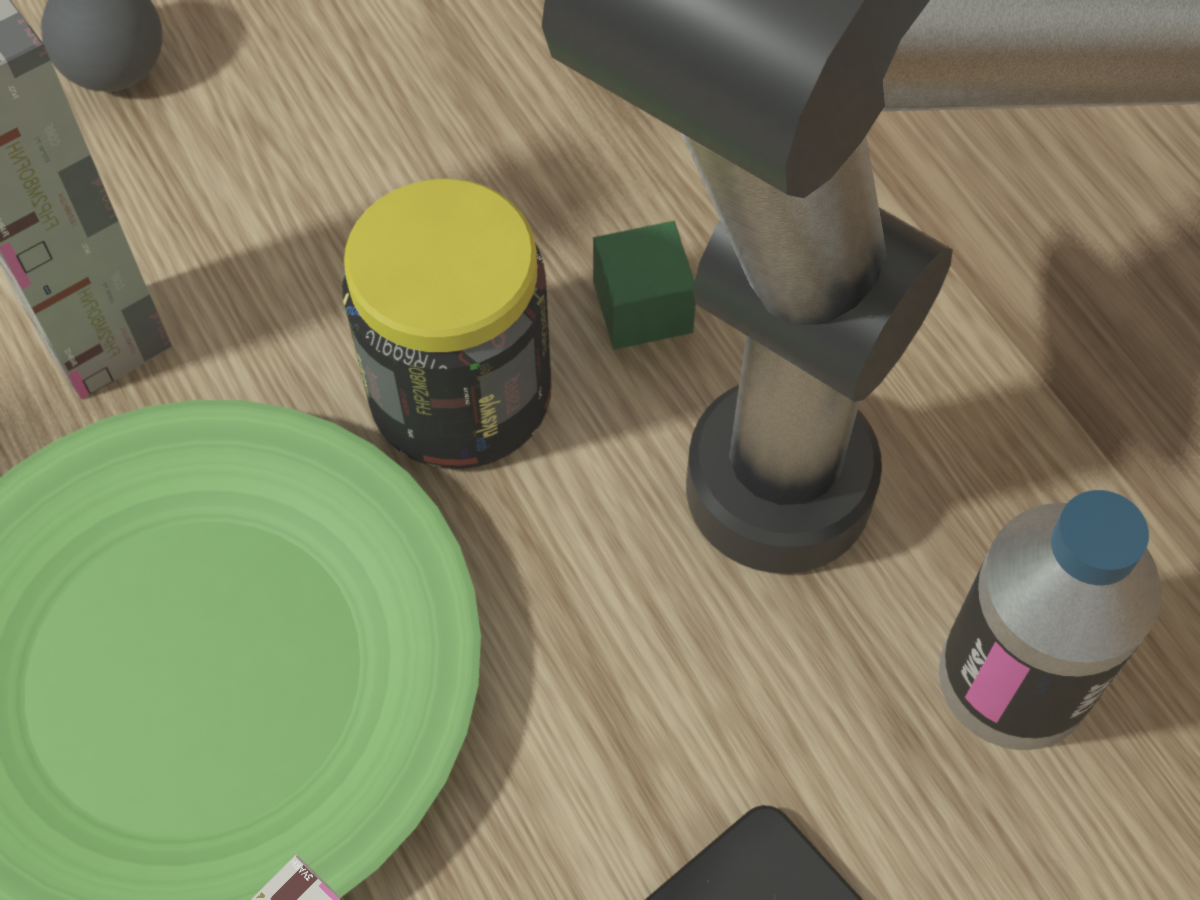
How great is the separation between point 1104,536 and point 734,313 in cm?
14.6

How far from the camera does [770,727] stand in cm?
68.8

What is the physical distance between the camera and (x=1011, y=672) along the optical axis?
0.624m

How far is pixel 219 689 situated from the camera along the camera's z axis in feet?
2.269

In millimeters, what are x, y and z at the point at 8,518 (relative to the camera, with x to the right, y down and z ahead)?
(-249, 29, 714)

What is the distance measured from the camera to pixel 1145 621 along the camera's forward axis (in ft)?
1.967

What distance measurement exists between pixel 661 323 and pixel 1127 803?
282mm

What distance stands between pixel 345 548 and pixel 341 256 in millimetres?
155

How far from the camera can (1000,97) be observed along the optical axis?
42.6 cm

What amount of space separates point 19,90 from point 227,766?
27.0cm

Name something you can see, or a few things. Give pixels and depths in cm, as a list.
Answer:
- ball (102, 41): 80.0 cm
- plate (222, 655): 69.9 cm

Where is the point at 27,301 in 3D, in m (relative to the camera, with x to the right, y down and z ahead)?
(-0.233, -0.060, 0.691)

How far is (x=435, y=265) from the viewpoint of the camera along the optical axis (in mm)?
661

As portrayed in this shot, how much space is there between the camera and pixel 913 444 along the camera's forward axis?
0.749m

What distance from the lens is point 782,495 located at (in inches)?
27.12

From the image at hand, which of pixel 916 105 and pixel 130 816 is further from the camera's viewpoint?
pixel 130 816

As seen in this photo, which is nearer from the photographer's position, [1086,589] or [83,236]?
[1086,589]

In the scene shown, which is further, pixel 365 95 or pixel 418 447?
pixel 365 95
